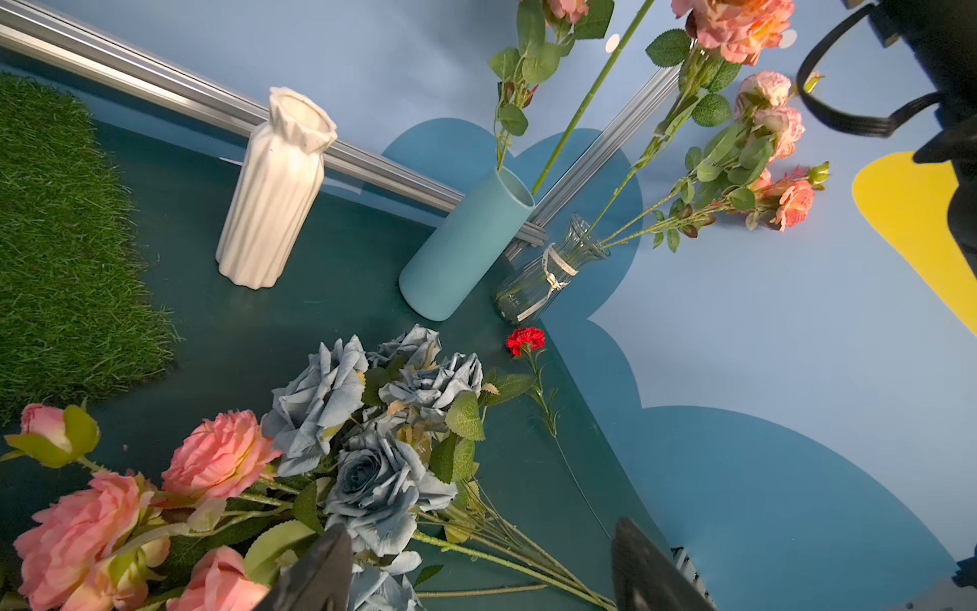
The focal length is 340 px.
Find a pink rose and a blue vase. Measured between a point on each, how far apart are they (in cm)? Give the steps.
Pink rose: pixel (219, 461), depth: about 20.8 cm
Blue vase: pixel (446, 268), depth: about 45.3 cm
Offset across the image: about 18.8 cm
Depth offset = 45.3 - 20.8 = 24.5 cm
Straight-line distance = sqrt(offset across the image^2 + depth offset^2) = sqrt(18.8^2 + 24.5^2) = 30.9 cm
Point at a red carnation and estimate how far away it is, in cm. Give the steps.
Position in the image: (527, 336)
Opposite edges: (506, 346), (544, 333)
Size in pixels = sqrt((544 - 506)^2 + (346 - 333)^2) = 40 px
True size: about 6.8 cm
Distance = focal length * true size / size in pixels = 340 * 6.8 / 40 = 57.8 cm
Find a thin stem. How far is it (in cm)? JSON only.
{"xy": [537, 586], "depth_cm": 38.8}
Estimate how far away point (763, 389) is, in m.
0.561
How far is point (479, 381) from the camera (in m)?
0.283
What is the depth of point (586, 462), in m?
0.587
